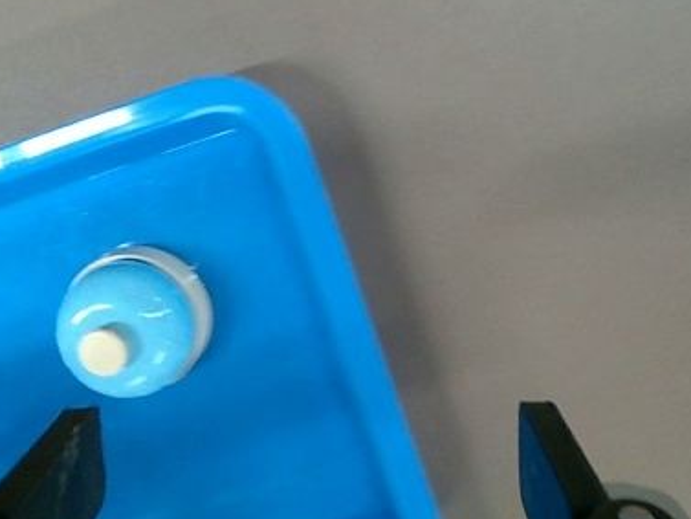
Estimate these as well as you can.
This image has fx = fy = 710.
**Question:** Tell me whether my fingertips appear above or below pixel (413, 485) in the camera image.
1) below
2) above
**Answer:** 2) above

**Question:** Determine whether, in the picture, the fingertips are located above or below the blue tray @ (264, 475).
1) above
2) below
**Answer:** 1) above

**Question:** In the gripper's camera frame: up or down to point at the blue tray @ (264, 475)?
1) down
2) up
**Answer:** 1) down

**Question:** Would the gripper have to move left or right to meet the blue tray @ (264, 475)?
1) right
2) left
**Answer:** 2) left

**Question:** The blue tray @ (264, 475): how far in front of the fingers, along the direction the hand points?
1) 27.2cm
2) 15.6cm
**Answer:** 2) 15.6cm

